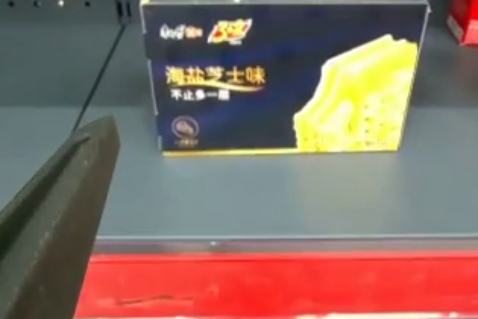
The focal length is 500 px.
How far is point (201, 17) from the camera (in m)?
0.262
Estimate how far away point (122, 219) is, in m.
0.276
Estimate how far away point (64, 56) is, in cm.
42.0
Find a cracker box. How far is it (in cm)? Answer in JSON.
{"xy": [283, 69], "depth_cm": 28.6}
